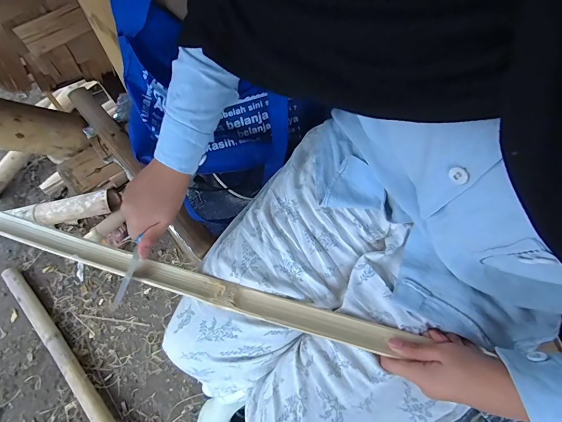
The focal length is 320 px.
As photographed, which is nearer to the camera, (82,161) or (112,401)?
(82,161)

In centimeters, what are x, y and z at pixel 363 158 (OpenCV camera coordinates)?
(10.3, -6.5, 42.3)

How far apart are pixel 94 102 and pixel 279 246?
481mm

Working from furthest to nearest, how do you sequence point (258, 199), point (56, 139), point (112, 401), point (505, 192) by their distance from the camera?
point (112, 401)
point (56, 139)
point (258, 199)
point (505, 192)

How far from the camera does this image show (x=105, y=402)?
924 mm

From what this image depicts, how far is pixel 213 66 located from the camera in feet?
1.206

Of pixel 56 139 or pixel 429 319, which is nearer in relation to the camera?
pixel 429 319

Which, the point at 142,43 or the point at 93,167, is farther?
the point at 93,167

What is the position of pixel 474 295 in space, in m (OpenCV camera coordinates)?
(0.217, 0.097, 0.375)

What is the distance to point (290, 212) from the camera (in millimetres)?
425

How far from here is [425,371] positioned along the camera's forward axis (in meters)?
0.334

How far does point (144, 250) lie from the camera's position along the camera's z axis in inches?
15.56

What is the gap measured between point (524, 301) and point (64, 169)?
2.288ft

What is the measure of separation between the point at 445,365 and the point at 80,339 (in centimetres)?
113.2

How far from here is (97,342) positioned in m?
1.020

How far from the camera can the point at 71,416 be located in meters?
0.918

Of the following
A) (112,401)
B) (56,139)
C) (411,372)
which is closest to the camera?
(411,372)

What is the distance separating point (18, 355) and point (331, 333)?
1180 mm

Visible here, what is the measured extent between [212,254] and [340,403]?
239 mm

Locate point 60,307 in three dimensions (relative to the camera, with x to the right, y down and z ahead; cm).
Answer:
(-78.3, 34.2, 106.0)

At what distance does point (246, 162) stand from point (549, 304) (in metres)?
0.434

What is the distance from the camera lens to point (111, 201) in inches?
42.22

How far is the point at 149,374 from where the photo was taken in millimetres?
981
